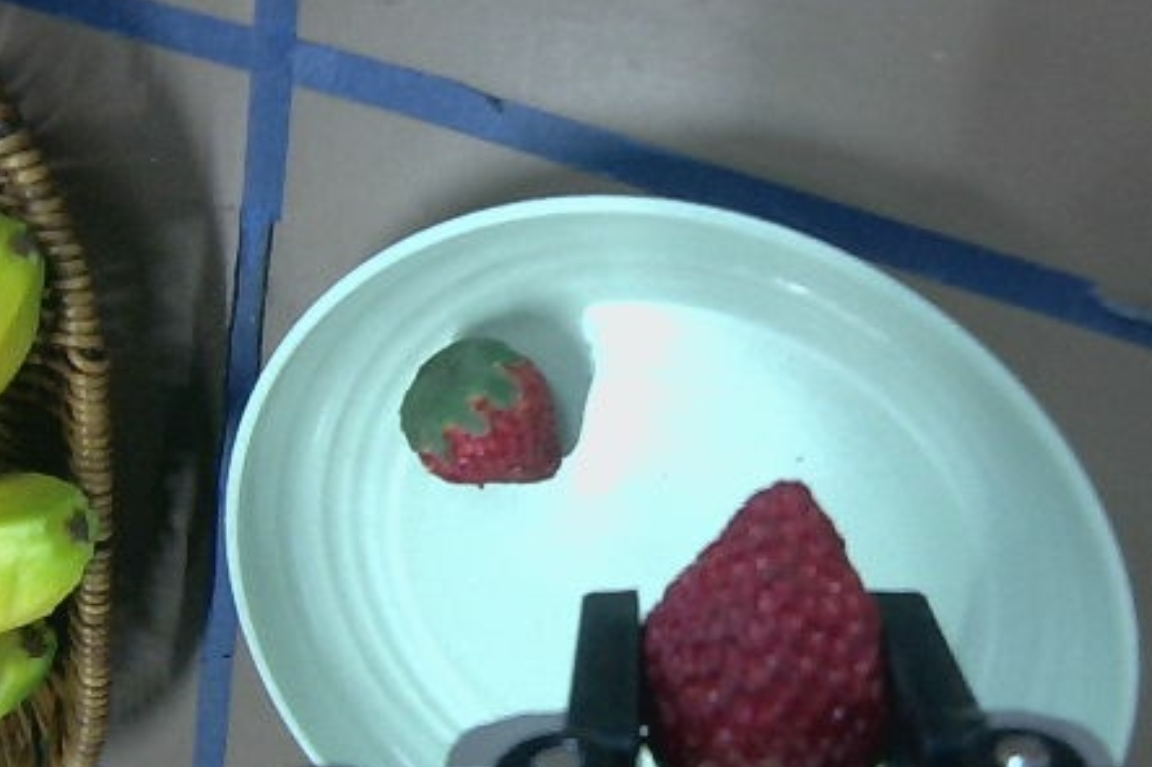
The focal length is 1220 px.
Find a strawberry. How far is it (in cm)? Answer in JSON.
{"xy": [763, 635], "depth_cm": 13.1}
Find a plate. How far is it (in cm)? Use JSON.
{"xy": [721, 354], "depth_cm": 24.9}
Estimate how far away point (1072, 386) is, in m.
0.241
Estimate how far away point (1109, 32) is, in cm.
21.4
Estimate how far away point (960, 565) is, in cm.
25.4
